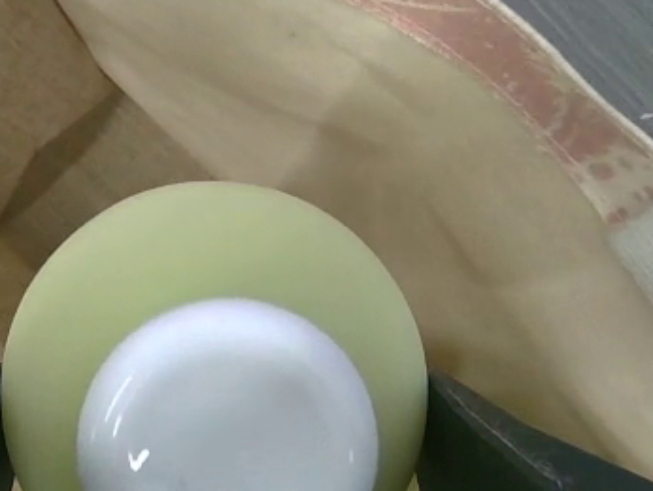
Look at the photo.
Prompt: Please give distance of the pale green pump bottle at pixel (66, 380) from the surface at (467, 444). I need it in inches. Number only.
Response: 2.5

Prompt: Camera-wise, the surface at (608, 163) or the surface at (236, 372), which is closer?
Response: surface at (236, 372)

Prompt: What is the distance between the camera and the surface at (467, 444)? I need it in inches. Number only.
Response: 4.6

